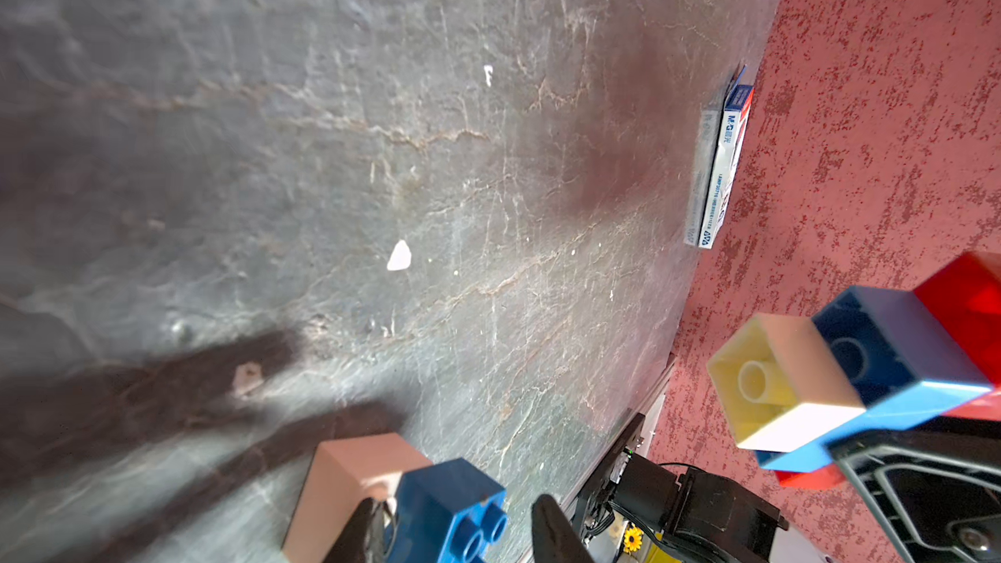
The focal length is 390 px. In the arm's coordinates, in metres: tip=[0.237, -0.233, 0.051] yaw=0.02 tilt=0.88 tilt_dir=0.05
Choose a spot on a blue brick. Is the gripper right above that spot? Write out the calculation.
Blue brick: pixel (447, 542)
Where the gripper would land: (390, 462)
Gap right in the picture ≈ 0.000 m
Gap up in the picture ≈ -0.012 m
Picture right, in the arm's axes = (cos(yaw), sin(yaw)) = (cos(0.02), sin(0.02)) = (1.000, 0.020)
Picture up, in the arm's axes = (-sin(yaw), cos(yaw)) = (-0.020, 1.000)
Move = gap right × picture right + gap up × picture up = 0.000 × (1.000, 0.020) + (-0.012) × (-0.020, 1.000) = (0.000, -0.012) m
Target = tip + move = (0.237, -0.233) + (0.000, -0.012) = (0.237, -0.245) m
Length of the move = √(0.000² + (-0.012)²) = 0.012 m
Lined up (within 0.02 m)? 0.012 < 0.02, so yes
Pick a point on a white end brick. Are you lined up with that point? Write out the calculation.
White end brick: pixel (776, 389)
Where the gripper would land: (390, 462)
Gap right in the picture ≈ 0.090 m
Gap up in the picture ≈ 0.009 m
Picture right, in the arm's axes = (cos(yaw), sin(yaw)) = (cos(0.02), sin(0.02)) = (1.000, 0.020)
Picture up, in the arm's axes = (-sin(yaw), cos(yaw)) = (-0.020, 1.000)
Move = gap right × picture right + gap up × picture up = 0.090 × (1.000, 0.020) + 0.009 × (-0.020, 1.000) = (0.090, 0.011) m
Target = tip + move = (0.237, -0.233) + (0.090, 0.011) = (0.327, -0.222) m
Length of the move = √(0.090² + 0.011²) = 0.091 m
Lined up (within 0.02 m)? 0.091 ≥ 0.02, so no
